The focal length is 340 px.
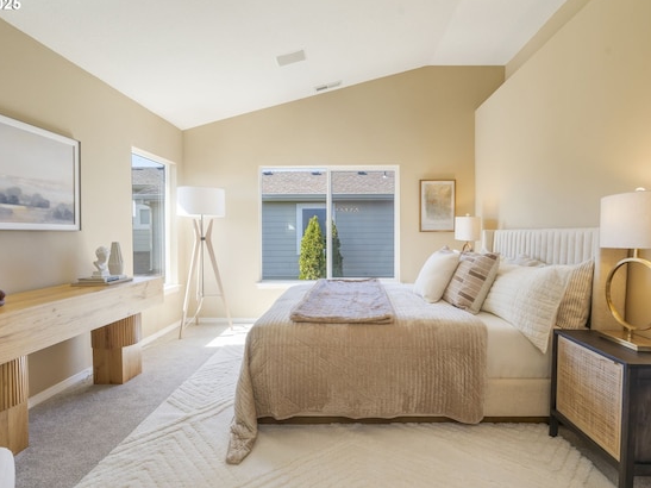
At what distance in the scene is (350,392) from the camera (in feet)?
6.40

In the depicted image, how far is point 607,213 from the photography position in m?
1.58

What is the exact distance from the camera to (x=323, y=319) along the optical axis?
203 centimetres

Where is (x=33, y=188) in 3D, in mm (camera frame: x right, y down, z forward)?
(-1963, -373, 2423)

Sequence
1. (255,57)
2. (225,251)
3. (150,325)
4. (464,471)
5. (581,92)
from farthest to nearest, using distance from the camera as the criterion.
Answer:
(225,251) → (150,325) → (255,57) → (581,92) → (464,471)

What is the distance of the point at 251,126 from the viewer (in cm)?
443

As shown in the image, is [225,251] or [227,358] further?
[225,251]

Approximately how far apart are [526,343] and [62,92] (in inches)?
145

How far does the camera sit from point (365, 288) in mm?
3047

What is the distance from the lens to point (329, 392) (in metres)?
1.95

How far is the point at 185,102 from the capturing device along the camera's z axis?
3780 mm

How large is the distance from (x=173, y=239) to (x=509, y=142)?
4018 millimetres

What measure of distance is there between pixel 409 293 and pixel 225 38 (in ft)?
8.53

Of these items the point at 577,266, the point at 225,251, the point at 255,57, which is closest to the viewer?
the point at 577,266

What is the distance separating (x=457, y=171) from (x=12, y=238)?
14.1 ft

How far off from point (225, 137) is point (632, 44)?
4.02 metres

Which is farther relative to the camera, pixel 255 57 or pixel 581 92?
pixel 255 57

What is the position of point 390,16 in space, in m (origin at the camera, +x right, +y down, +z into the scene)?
(0.59, -2.01, 2.95)

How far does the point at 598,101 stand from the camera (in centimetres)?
213

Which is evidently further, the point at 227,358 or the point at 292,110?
the point at 292,110

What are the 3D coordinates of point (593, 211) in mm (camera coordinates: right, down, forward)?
(1823, -222, 2165)

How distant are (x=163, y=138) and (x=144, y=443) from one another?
10.8ft

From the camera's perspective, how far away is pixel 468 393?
6.22 ft
